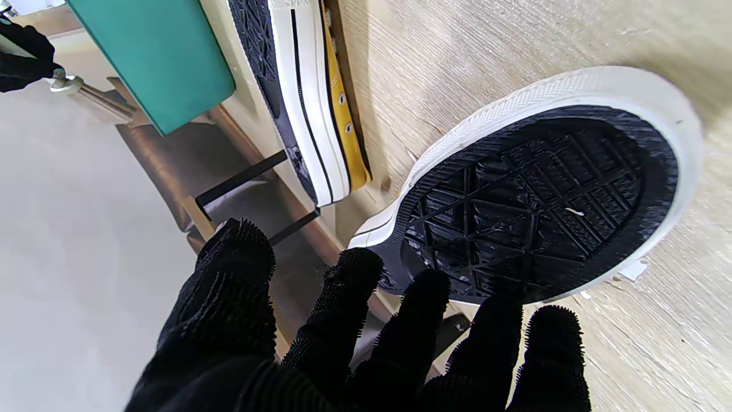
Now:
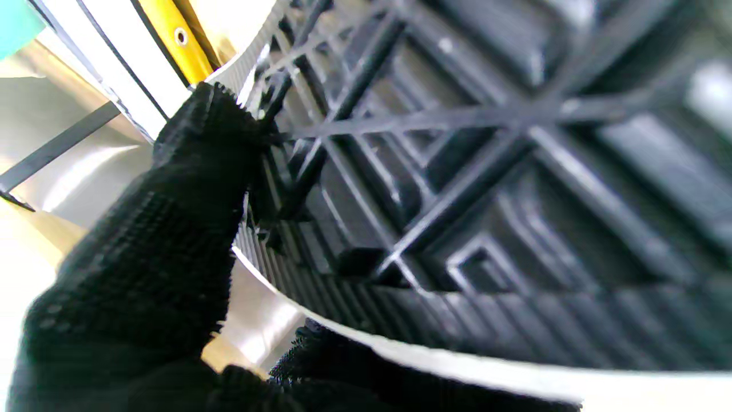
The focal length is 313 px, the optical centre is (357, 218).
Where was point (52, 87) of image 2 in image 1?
[217, 126]
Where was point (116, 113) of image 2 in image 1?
[276, 157]
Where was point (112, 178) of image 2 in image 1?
[242, 199]
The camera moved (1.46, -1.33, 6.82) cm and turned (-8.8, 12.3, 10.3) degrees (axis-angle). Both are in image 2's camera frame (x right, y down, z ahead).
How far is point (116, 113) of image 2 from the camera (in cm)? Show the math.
Same point in image 1: (276, 157)
Lens distortion: small
Without the rotation = (276, 157) rotated by (8.8, -12.3, -10.3) degrees = (178, 122)
Parallax in x = 178 - 116 = 62 px
Pixels from centre = 178 - 357 = -179 px
Depth = (focal length × move right - pixels from centre × move ahead) / parallax = (313 × 1.46 - (-179) × 6.82) / 62 = (456.98 - (-1220.78)) / 62 = 1677.76 / 62 = 27.1 cm
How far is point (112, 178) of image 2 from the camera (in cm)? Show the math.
Same point in image 1: (242, 199)
Lens distortion: small
Without the rotation = (242, 199) rotated by (8.8, -12.3, -10.3) degrees = (149, 175)
Parallax in x = 149 - 112 = 37 px
Pixels from centre = 149 - 357 = -208 px
Depth = (focal length × move right - pixels from centre × move ahead) / parallax = (313 × 1.46 - (-208) × 6.82) / 37 = (456.98 - (-1418.56)) / 37 = 1875.54 / 37 = 50.7 cm
